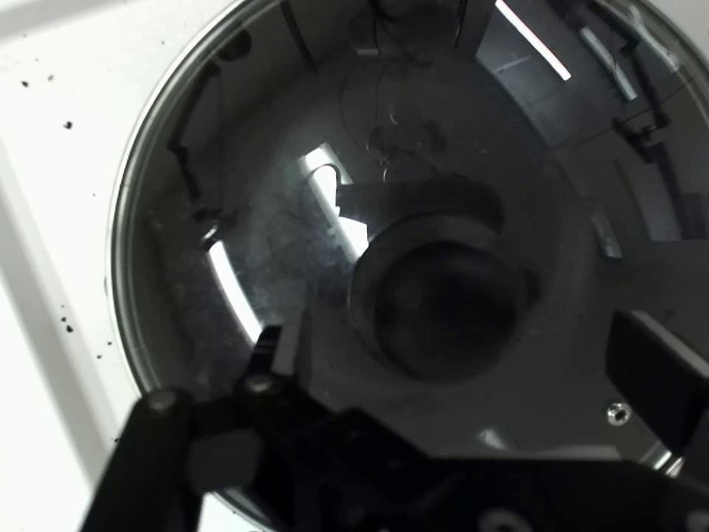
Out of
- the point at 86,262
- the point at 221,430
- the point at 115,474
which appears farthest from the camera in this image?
the point at 86,262

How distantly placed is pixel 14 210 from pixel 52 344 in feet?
0.269

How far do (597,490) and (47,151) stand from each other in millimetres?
327

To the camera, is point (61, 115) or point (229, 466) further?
point (61, 115)

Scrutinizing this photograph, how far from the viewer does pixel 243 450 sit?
0.112 metres

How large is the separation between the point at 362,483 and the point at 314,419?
0.020 m

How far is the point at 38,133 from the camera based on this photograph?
0.310m

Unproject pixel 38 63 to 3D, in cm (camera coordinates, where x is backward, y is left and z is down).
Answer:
(-30.3, 17.6, -11.3)

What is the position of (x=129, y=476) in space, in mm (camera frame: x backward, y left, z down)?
(-88, 37, 34)

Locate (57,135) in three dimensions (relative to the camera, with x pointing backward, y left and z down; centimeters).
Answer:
(-31.0, 16.9, -7.4)

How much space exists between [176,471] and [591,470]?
0.070 metres

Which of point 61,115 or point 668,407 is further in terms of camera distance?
point 61,115

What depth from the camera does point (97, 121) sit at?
12.13 inches

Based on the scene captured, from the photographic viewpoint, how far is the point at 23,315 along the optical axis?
317 millimetres

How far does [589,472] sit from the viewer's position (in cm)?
9.3

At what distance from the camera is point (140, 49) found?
0.300 meters

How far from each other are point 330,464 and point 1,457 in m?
0.361

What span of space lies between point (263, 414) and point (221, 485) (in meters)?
0.021

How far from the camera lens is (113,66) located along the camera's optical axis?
30.2cm

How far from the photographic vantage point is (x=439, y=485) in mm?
80

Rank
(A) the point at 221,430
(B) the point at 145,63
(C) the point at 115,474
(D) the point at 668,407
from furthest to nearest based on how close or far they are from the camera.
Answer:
(B) the point at 145,63
(D) the point at 668,407
(A) the point at 221,430
(C) the point at 115,474

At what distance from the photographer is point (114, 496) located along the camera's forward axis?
3.31 inches

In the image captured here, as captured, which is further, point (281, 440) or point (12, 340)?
point (12, 340)
